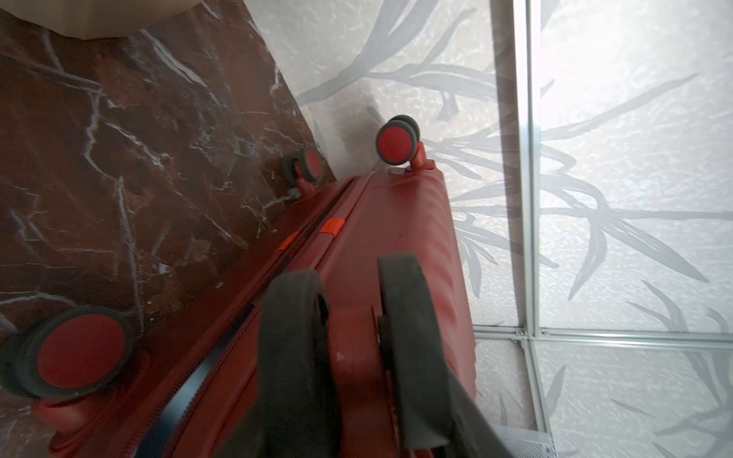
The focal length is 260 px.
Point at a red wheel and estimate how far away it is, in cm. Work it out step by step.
Pixel: (398, 136)
Edges: (376, 139), (416, 146)
Span in pixels = √((416 - 376)² + (146 - 139)²) = 41 px
Real span ≈ 5.2 cm
Distance = focal length × real span / span in pixels = 260 × 5.2 / 41 = 33.0 cm
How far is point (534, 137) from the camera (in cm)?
42.1
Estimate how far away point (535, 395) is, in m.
0.69
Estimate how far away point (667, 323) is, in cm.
65.0
